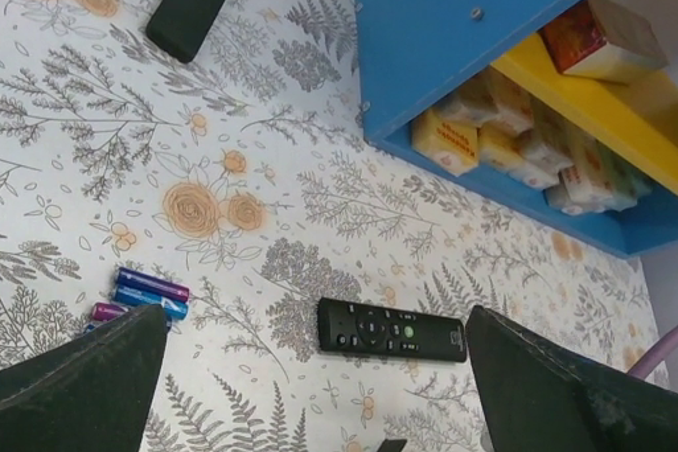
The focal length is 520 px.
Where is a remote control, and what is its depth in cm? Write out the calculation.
Position in the image: (353, 328)
Edges: (389, 356), (394, 310)
Apparent span = √((394 − 389)² + (356 − 310)²) = 46 px
Physical span ≈ 3.6 cm
Depth = focal length × physical span ÷ apparent span = 520 × 3.6 ÷ 46 = 40.7 cm
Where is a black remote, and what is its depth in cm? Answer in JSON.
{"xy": [180, 24], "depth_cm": 37.3}
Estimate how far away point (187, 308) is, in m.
0.31
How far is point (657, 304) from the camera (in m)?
0.81
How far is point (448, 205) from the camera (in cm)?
52.8
